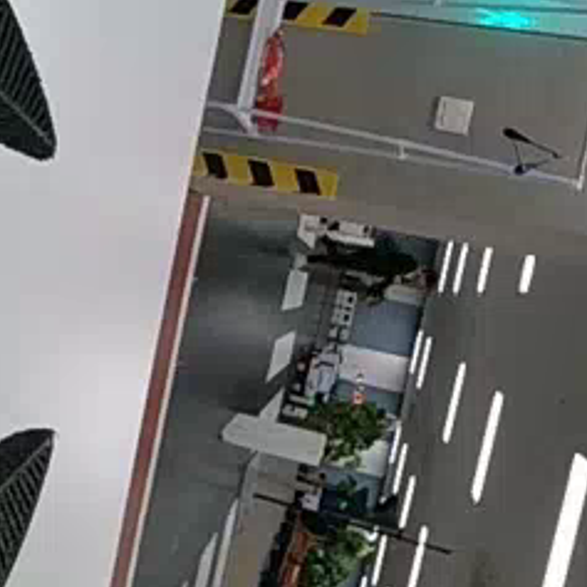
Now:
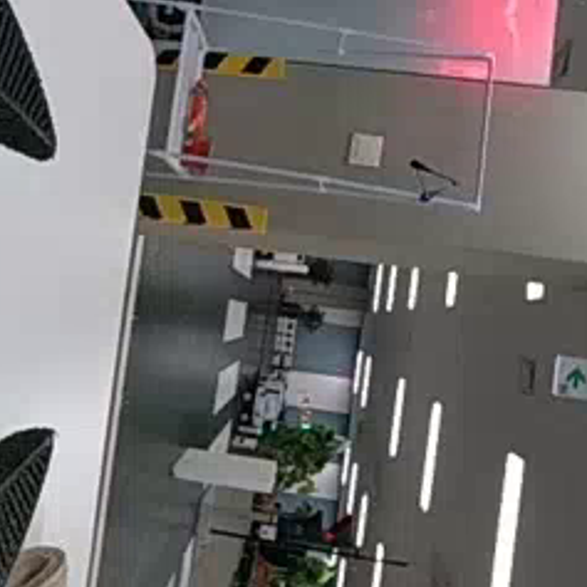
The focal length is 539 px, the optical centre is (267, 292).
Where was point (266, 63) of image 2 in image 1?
[349, 15]
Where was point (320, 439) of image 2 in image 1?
[371, 417]
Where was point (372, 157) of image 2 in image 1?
[460, 123]
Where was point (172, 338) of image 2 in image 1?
[230, 302]
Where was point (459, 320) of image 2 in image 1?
[533, 309]
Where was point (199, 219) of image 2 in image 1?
[266, 181]
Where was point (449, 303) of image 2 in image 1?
[523, 289]
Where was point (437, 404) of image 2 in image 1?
[498, 395]
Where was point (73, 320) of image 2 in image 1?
[103, 281]
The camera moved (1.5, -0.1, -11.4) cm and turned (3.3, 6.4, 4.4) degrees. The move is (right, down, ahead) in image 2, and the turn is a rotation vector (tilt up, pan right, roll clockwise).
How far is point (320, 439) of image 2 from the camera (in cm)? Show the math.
Match in image 1: (371, 417)
Lens distortion: small
Corrected for the turn = (371, 417) rotated by (-3.3, -6.4, -4.4) degrees = (321, 442)
Disparity in y = 442 - 439 = 3 px, too small to triangulate
Estimated depth ~ 905.9 cm
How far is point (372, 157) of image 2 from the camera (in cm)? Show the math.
Match in image 1: (460, 123)
Lens distortion: small
Corrected for the turn = (460, 123) rotated by (-3.3, -6.4, -4.4) degrees = (380, 150)
Disparity in x = 380 - 372 = 8 px, too small to triangulate
Estimated depth ~ 212.6 cm
